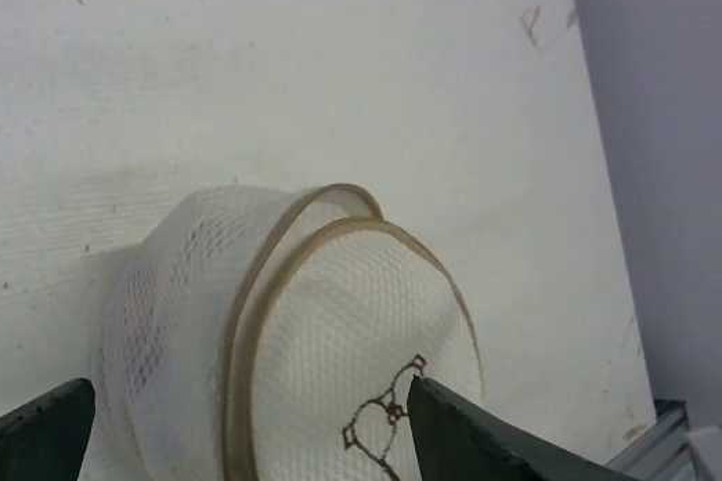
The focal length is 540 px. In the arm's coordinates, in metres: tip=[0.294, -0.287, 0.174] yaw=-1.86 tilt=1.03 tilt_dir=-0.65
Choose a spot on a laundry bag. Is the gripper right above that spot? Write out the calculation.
Laundry bag: at (274, 319)
Where the gripper would land: (209, 379)
Gap right in the image: about 0.020 m
Gap up in the image: about 0.020 m
Image right, in the arm's axes = (cos(yaw), sin(yaw)) = (cos(-1.86), sin(-1.86)) = (-0.285, -0.958)
Image up, in the arm's axes = (-sin(yaw), cos(yaw)) = (0.958, -0.285)
Move = gap right * image right + gap up * image up = 0.020 * (-0.285, -0.958) + 0.020 * (0.958, -0.285) = (0.013, -0.025) m
Goal = tip + move = (0.294, -0.287) + (0.013, -0.025) = (0.307, -0.312) m
Length of the move = sqrt(0.013^2 + (-0.025)^2) = 0.028 m
Lined up (within 0.02 m)? 0.028 >= 0.02, so no
